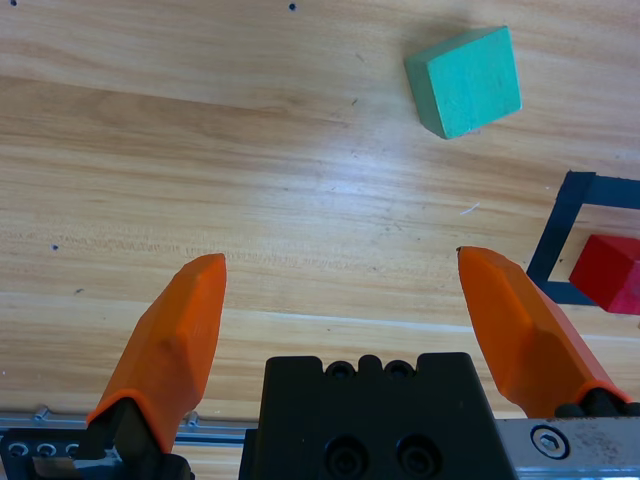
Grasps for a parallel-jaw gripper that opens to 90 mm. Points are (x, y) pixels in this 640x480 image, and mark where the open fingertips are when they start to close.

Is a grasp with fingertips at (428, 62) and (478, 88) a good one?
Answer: No

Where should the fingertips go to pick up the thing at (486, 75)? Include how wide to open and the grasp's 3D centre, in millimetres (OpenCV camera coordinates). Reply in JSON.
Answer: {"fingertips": [[430, 10], [470, 142]], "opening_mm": 75, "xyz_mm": [73, -89, 214]}

